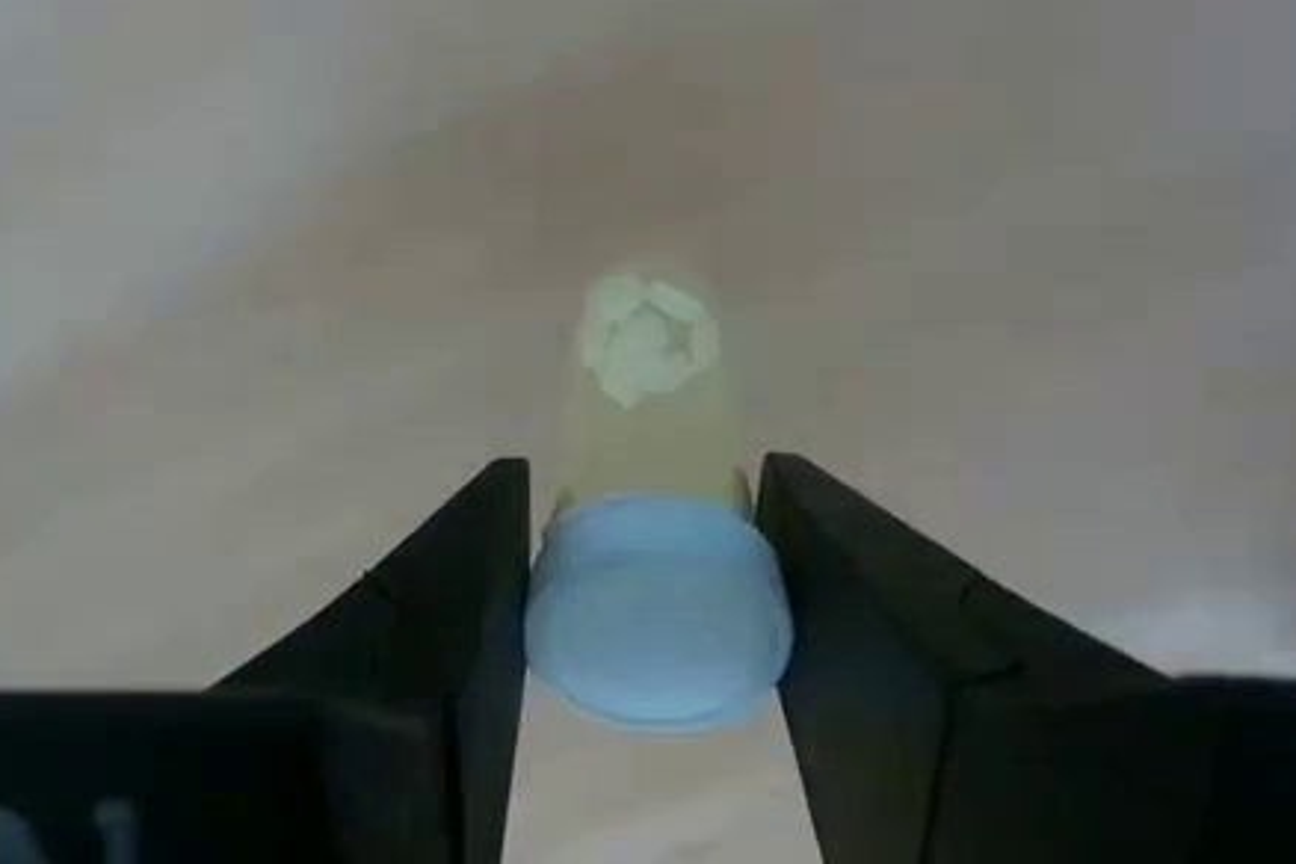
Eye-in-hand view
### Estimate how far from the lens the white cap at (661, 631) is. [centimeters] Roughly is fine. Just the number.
9

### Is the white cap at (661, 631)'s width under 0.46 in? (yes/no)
No

